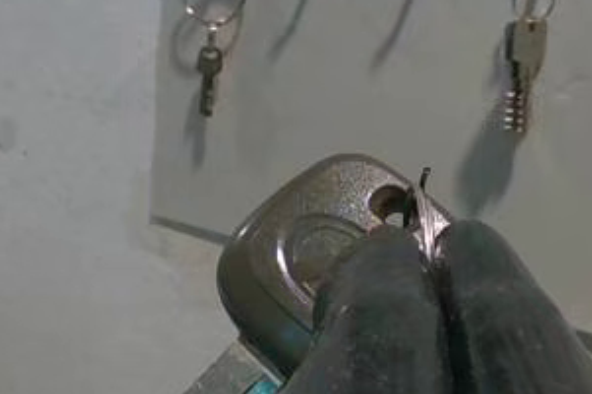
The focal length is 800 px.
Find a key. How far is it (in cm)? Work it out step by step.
Location: (524, 32)
Opposite edges: (525, 16), (525, 129)
Apparent span = 129 - 16 = 113 px
Actual span ≈ 5.0 cm
Depth = focal length · actual span / apparent span = 800 · 5.0 / 113 = 35.4 cm
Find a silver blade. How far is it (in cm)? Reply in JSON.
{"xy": [235, 387], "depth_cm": 11.0}
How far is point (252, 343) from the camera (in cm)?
10.9
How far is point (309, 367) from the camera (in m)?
0.071
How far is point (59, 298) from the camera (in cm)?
55.6
